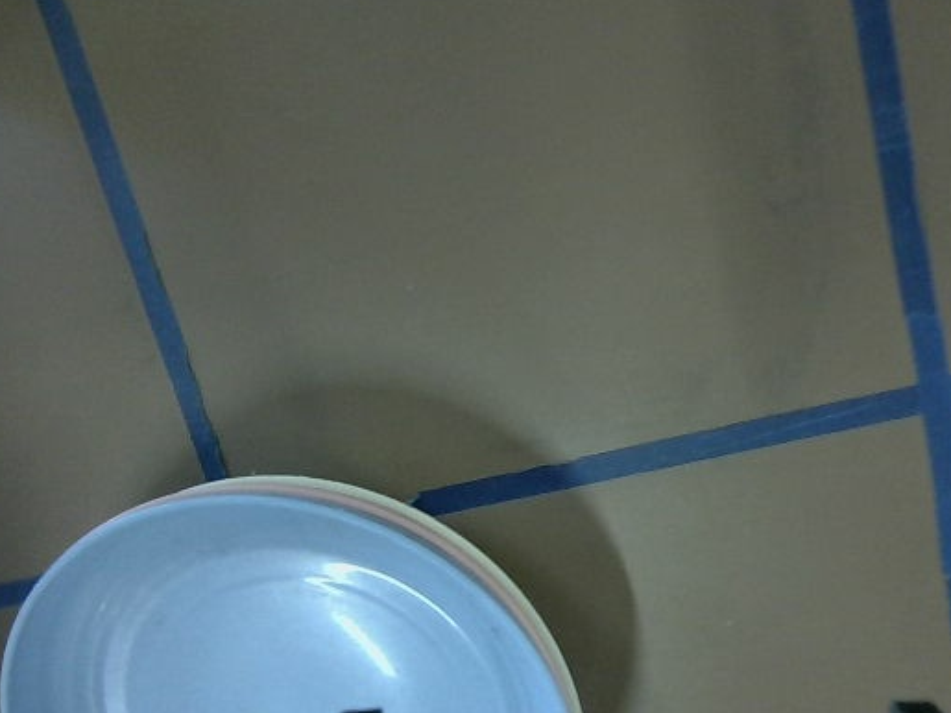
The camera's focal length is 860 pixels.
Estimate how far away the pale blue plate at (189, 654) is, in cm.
29.7
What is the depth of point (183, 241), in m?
0.289
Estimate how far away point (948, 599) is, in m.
0.287
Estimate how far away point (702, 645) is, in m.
0.303
